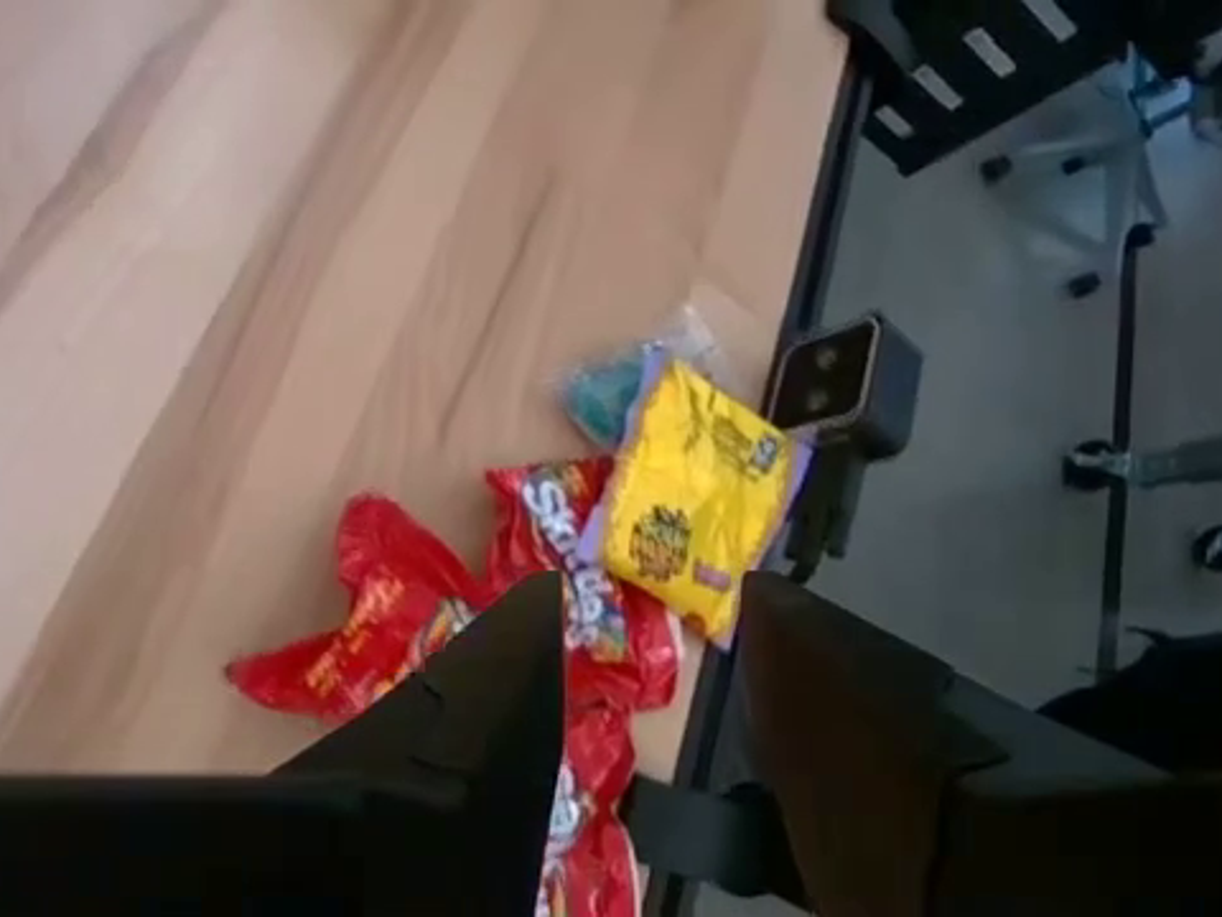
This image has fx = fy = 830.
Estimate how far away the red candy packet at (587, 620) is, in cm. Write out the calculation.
Physical size ≈ 7.9 cm
Endpoints: (529, 467), (621, 707)
Size in the image = √((621 − 529)² + (707 − 467)²) = 257 px
Distance = focal length × physical size / size in the image = 830 × 7.9 / 257 = 25.5 cm
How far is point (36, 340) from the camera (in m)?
0.20
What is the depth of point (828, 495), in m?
0.28
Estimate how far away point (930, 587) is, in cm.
160.7
